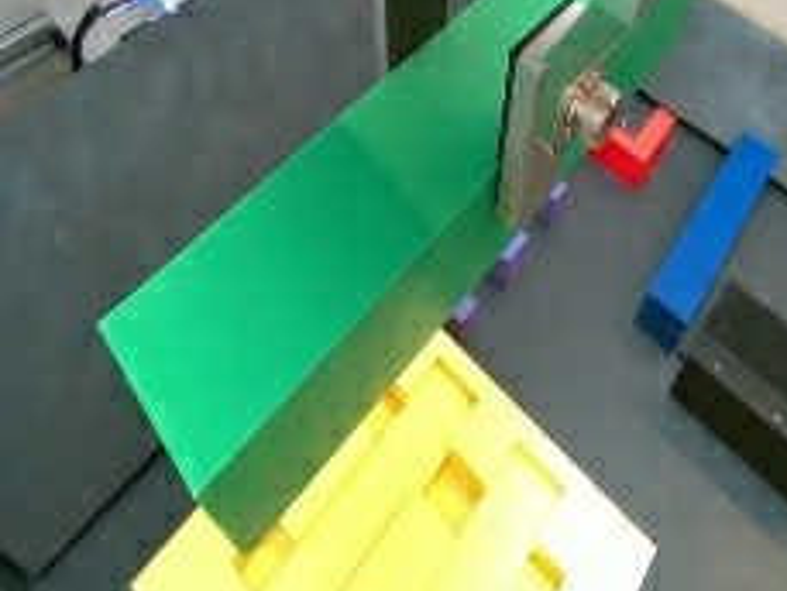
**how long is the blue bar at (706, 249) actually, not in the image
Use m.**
About 0.200 metres

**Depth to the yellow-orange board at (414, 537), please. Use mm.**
About 337 millimetres

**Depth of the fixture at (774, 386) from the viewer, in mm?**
About 436 millimetres

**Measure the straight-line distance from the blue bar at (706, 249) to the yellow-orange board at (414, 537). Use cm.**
About 31.3 centimetres

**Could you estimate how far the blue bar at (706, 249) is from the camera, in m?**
About 0.467 metres

